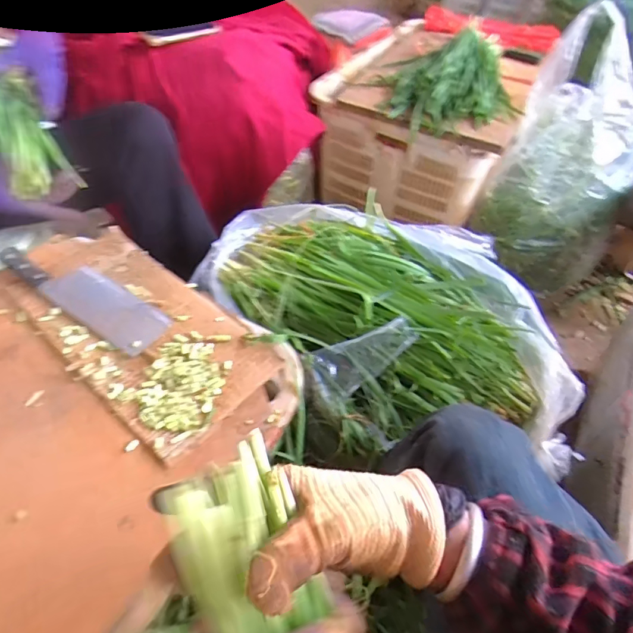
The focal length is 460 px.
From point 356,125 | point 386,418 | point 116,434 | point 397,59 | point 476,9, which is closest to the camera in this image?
point 116,434

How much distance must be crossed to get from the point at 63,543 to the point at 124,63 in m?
0.879

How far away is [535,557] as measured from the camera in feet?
0.858

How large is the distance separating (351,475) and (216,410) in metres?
0.265

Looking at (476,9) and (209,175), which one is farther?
(476,9)

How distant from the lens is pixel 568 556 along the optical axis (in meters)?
0.274

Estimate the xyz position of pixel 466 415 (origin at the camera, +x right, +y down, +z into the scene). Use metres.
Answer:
(0.144, 0.095, 0.445)

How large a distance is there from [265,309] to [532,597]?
1.619ft

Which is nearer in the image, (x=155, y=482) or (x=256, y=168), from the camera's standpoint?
(x=155, y=482)

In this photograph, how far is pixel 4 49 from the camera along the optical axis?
0.758m

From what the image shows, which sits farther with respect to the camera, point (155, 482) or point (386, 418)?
point (386, 418)

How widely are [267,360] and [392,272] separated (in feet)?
0.884

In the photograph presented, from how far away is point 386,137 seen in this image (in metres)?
0.986

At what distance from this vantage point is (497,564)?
26.5cm

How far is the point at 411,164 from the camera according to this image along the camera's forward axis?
3.347 ft

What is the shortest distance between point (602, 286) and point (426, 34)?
0.792m

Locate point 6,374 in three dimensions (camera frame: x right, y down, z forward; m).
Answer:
(-0.357, 0.067, 0.534)

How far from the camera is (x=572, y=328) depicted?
1.051 metres

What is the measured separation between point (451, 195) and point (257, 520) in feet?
3.082

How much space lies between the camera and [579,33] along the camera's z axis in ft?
2.868

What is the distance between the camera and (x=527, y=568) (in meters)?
0.261

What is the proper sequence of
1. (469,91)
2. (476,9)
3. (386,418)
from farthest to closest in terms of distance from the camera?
(476,9) → (469,91) → (386,418)

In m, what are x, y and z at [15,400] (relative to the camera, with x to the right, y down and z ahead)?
(-0.334, 0.093, 0.514)
